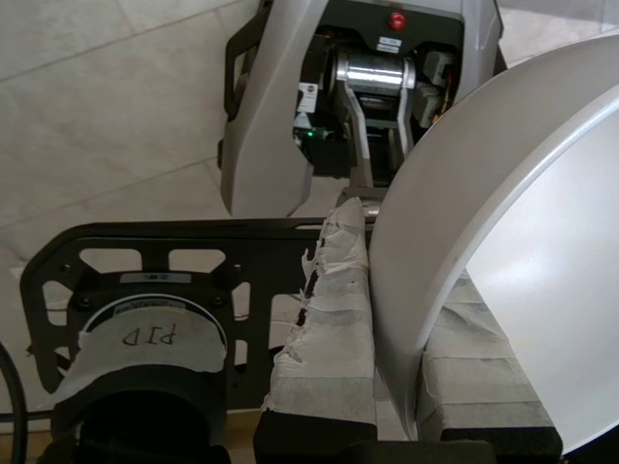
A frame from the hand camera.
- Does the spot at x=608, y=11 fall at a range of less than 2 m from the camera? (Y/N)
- Y
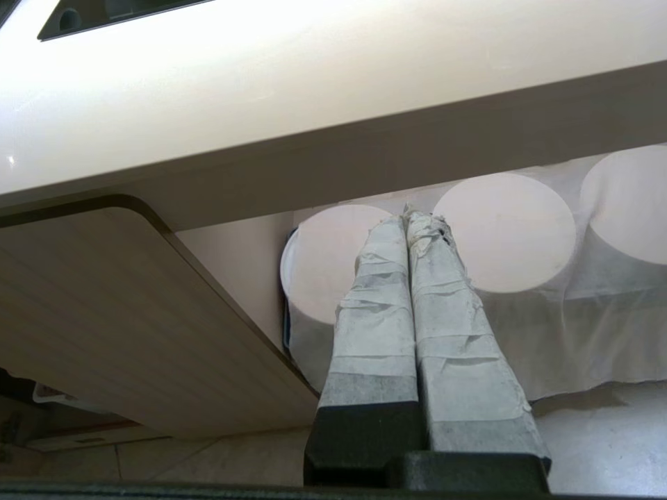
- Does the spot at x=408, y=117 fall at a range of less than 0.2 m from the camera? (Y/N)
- N
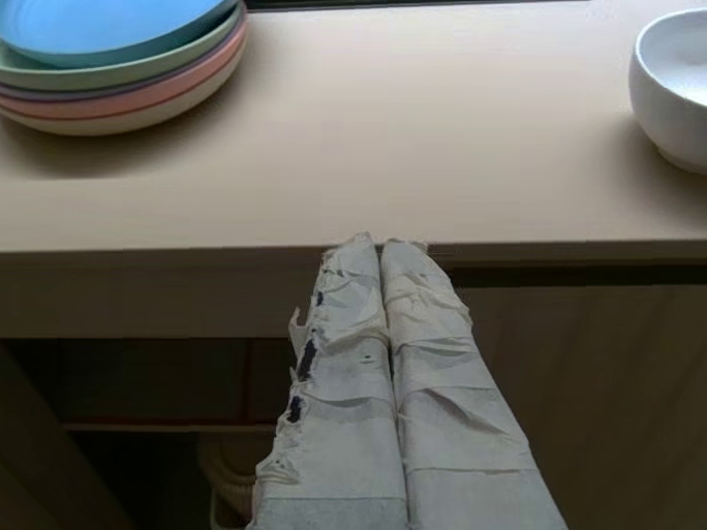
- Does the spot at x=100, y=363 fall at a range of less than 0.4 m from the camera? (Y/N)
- N
